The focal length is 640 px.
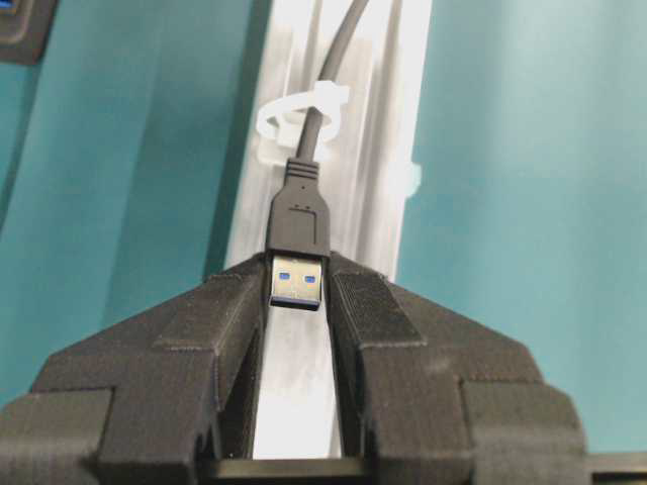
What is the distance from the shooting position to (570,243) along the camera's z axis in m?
0.263

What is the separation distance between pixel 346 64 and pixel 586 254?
125 mm

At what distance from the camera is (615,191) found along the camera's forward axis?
269 mm

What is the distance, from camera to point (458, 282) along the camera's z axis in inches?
10.09

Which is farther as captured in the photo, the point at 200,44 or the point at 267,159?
the point at 200,44

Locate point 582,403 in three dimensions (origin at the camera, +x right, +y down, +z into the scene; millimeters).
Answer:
(107, 65, 252)

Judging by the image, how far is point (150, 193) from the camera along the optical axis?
0.829 feet

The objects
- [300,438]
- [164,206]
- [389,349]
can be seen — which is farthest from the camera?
[164,206]

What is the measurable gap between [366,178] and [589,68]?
121mm

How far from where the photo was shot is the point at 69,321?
0.241 metres

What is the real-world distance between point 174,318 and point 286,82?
0.155 metres

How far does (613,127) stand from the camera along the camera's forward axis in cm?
27.4

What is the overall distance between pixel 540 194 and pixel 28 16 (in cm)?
21.9

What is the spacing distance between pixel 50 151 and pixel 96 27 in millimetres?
56

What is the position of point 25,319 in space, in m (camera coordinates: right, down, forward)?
(-0.107, 0.031, 0.240)

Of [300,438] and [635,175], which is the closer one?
[300,438]

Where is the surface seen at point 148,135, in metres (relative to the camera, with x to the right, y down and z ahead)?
(-0.065, -0.041, 0.257)

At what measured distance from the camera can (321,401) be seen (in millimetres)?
223

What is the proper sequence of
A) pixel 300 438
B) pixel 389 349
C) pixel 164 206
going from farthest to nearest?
pixel 164 206
pixel 300 438
pixel 389 349

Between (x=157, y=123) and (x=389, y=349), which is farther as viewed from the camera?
(x=157, y=123)

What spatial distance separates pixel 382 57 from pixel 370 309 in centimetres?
16.2

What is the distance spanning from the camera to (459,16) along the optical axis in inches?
10.94

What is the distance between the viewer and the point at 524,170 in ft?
0.878
